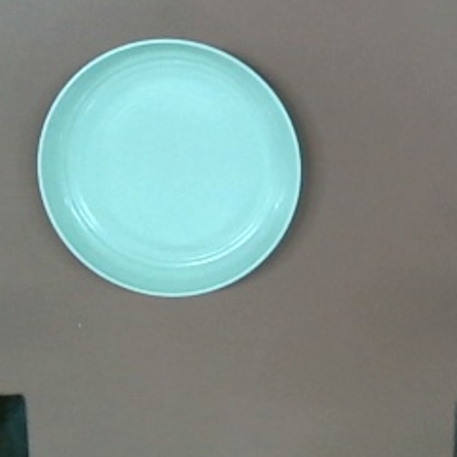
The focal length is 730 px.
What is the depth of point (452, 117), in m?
0.567
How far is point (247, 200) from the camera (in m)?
0.572
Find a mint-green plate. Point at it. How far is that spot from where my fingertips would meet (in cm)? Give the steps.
Where the fingertips would meet: at (248, 416), depth ~ 16.4 cm
Mint-green plate: at (168, 157), depth ~ 56.9 cm
Forward = object depth - fingertip depth = 56.9 - 16.4 = 40.5 cm
Right of the fingertips ~ -8.9 cm
Down from the fingertips ~ -5.5 cm
Total distance = sqrt(forward**2 + right**2 + down**2) = sqrt(40.5**2 + (-8.9)**2 + (-5.5)**2) = 41.8 cm
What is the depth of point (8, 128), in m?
0.572
